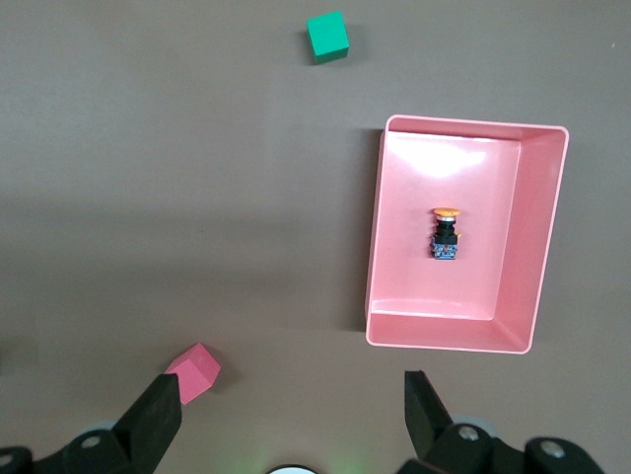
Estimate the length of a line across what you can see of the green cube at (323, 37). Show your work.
Physical size ≈ 5.0 cm
Endpoints: (310, 41), (346, 32)
Size in pixels = √((346 - 310)² + (41 - 32)²) = 37 px
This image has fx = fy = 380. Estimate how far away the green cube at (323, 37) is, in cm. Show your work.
Distance from the camera = focal length × physical size / size in pixels = 380 × 5.0 / 37 = 51.4 cm
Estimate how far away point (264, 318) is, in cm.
65.2
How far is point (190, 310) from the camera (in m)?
0.651
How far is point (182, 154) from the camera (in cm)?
60.2
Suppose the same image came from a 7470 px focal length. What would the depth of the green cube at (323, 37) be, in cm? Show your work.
Distance from the camera = focal length × physical size / size in pixels = 7470 × 5.0 / 37 = 1009.5 cm
